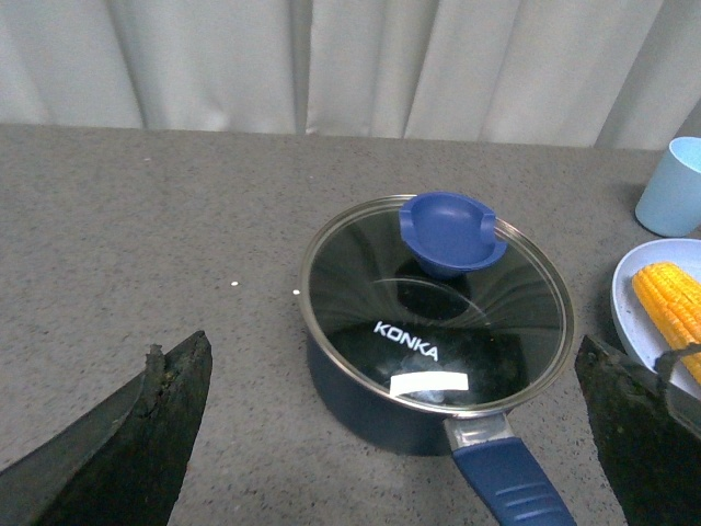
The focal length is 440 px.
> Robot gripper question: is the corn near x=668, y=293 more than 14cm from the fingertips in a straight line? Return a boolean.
true
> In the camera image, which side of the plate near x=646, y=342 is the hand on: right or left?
left
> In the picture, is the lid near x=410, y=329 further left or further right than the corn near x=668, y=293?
left
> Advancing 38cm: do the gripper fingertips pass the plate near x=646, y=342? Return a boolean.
true
